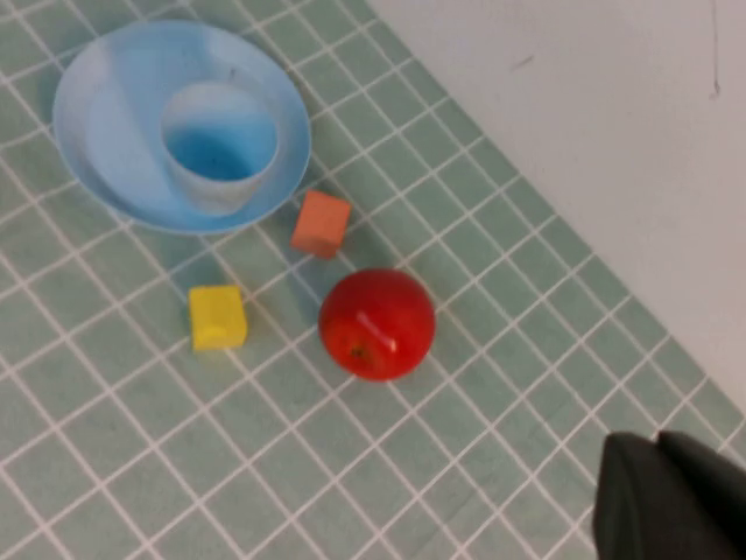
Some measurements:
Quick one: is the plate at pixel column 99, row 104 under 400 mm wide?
Yes.
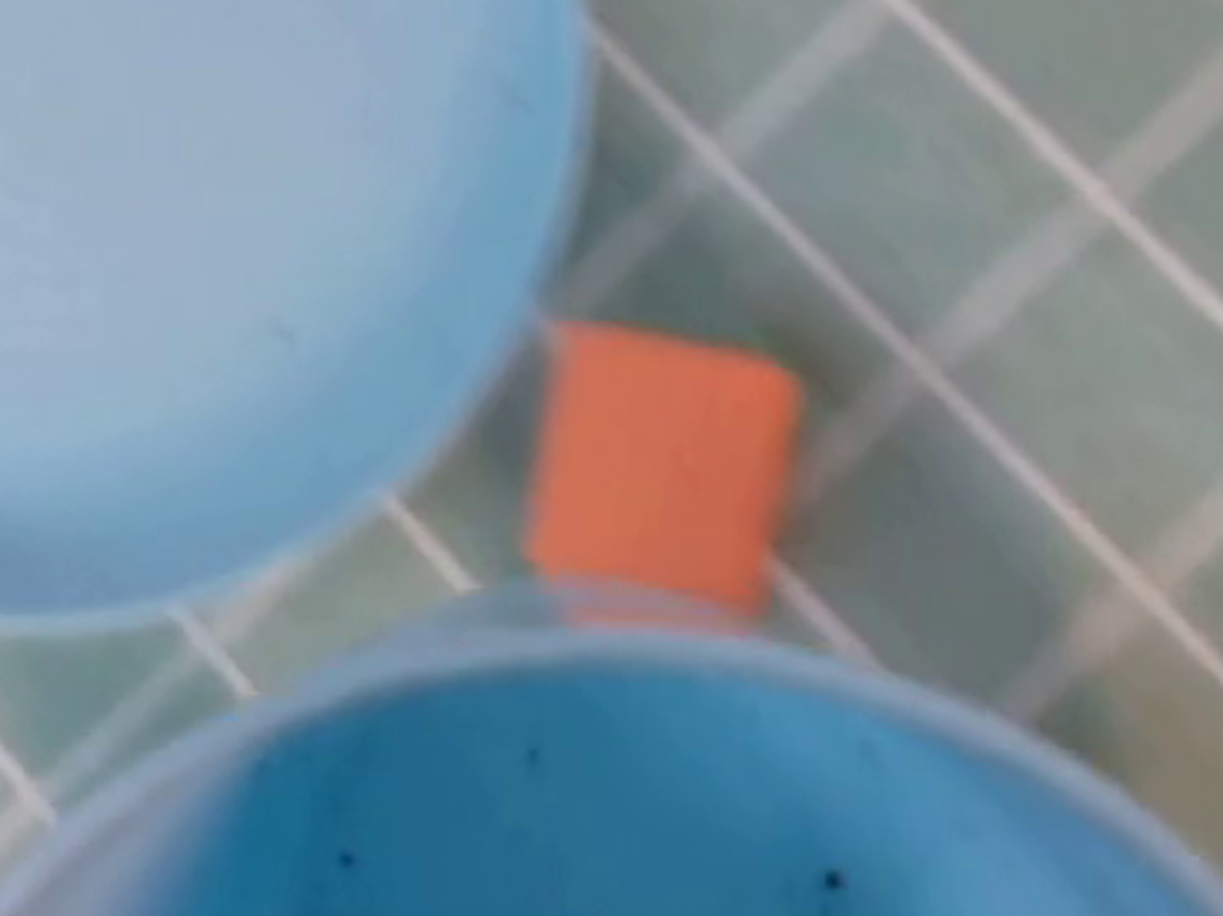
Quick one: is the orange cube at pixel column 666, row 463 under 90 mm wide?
Yes.
